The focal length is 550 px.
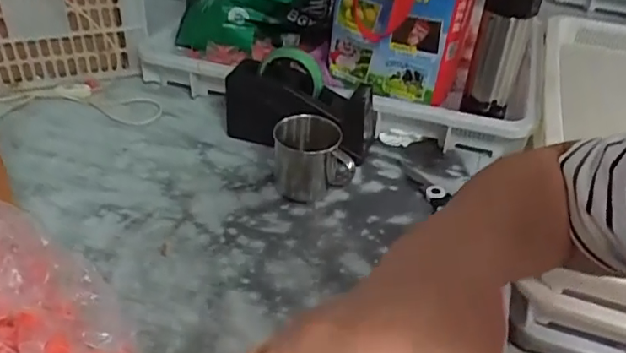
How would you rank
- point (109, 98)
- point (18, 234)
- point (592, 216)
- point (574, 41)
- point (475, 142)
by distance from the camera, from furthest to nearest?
1. point (574, 41)
2. point (109, 98)
3. point (475, 142)
4. point (18, 234)
5. point (592, 216)

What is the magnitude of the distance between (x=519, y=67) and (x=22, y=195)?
2.151ft

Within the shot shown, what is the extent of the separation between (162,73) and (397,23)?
384 millimetres

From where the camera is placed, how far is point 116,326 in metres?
0.484

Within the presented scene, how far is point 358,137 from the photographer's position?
2.564 ft

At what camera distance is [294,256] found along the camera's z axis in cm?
60.8

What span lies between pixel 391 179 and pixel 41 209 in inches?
17.08

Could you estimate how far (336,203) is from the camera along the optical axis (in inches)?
27.01

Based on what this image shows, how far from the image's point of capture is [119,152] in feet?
2.451

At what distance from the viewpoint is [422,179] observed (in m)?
0.730

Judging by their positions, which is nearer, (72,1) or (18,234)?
(18,234)

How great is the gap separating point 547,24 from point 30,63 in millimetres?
859

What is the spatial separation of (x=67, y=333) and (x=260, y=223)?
0.247 metres

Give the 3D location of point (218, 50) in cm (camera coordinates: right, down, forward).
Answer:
(-14.9, -20.0, 87.3)

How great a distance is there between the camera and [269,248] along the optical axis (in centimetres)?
61.0

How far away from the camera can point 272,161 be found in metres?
0.741

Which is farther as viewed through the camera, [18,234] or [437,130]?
[437,130]

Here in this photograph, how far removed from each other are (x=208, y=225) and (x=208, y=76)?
29.9cm

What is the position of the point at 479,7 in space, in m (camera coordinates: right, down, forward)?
(0.221, -0.225, 0.733)

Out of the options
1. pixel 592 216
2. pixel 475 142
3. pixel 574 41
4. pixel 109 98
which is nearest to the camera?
pixel 592 216

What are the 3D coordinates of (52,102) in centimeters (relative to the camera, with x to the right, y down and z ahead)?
(-39.4, -11.2, 83.7)

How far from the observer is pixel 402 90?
788mm

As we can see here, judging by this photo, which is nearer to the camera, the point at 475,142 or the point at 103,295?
the point at 103,295
